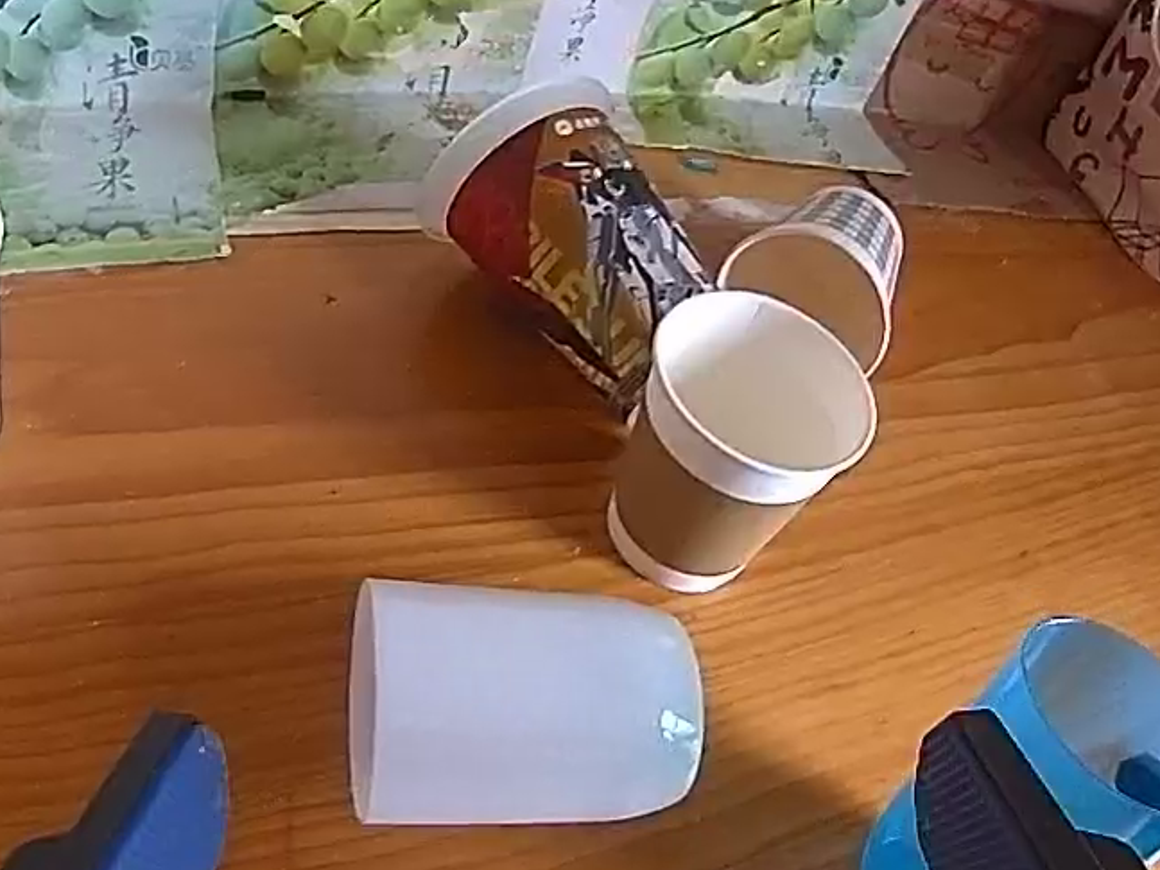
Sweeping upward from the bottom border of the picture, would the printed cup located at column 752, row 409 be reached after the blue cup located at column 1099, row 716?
yes
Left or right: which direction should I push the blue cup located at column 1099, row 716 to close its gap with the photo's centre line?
left
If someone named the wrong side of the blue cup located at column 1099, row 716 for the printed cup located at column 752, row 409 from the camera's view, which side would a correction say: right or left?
left
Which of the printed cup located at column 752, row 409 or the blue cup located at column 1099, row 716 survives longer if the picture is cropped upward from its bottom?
the printed cup
